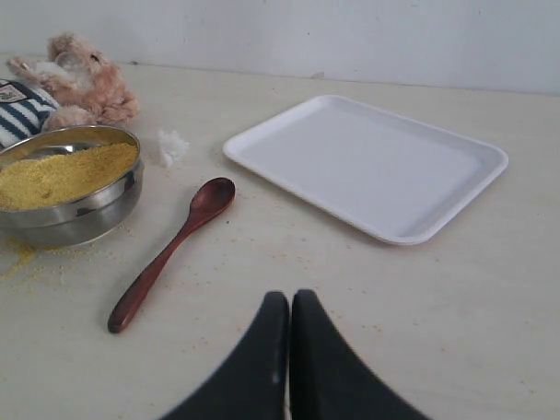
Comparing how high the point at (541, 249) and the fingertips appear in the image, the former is higher.
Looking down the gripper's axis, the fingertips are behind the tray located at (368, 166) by 361 millimetres.
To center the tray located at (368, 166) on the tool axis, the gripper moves 85 millimetres right and 61 millimetres down.
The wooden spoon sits 275 millimetres from the gripper's fingertips.
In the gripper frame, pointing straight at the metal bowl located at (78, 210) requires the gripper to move down.
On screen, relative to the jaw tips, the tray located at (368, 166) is higher.
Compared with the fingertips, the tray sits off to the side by 85 millimetres right.
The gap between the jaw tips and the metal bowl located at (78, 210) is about 290 millimetres.
